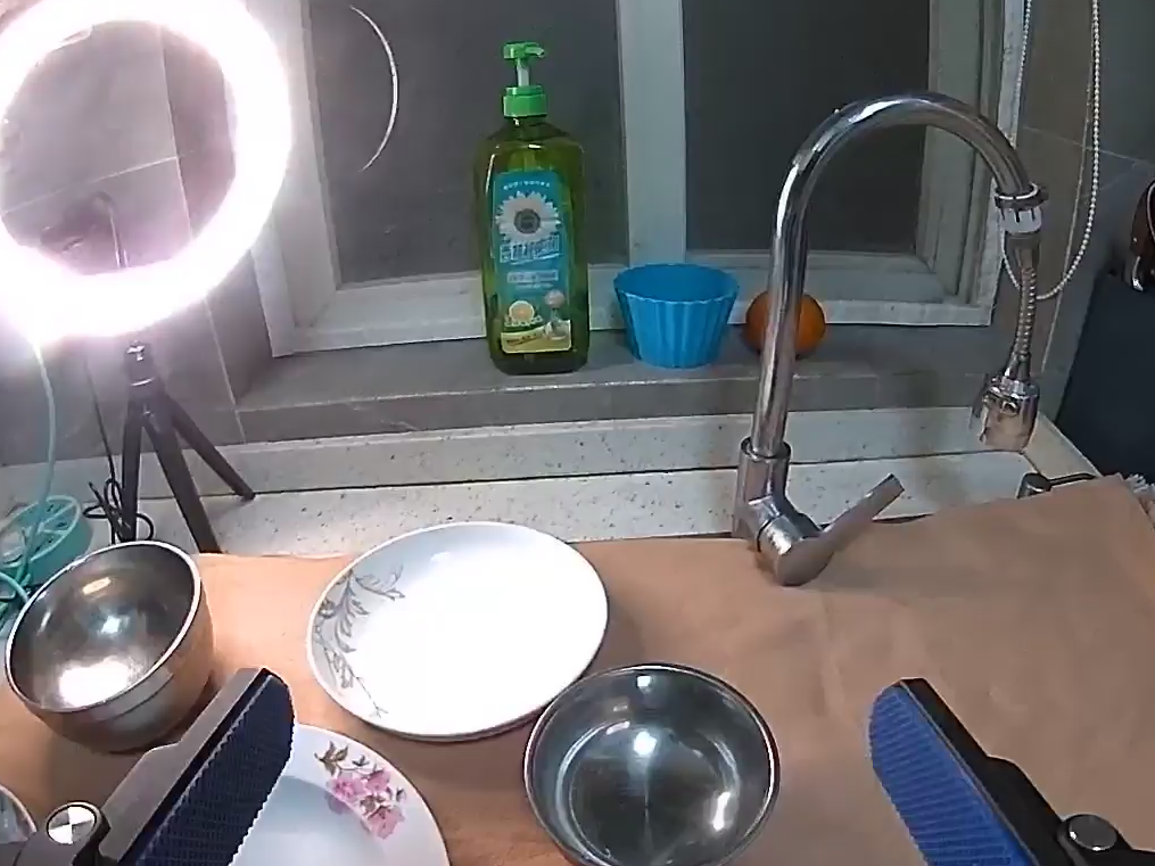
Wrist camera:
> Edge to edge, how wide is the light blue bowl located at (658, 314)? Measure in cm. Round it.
approximately 9 cm
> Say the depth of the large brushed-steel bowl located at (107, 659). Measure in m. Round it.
approximately 0.37 m
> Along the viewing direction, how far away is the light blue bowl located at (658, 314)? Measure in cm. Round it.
approximately 58 cm
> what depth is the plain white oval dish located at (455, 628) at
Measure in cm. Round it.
approximately 43 cm
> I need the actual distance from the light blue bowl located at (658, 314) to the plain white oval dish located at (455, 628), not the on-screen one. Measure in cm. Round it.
approximately 31 cm
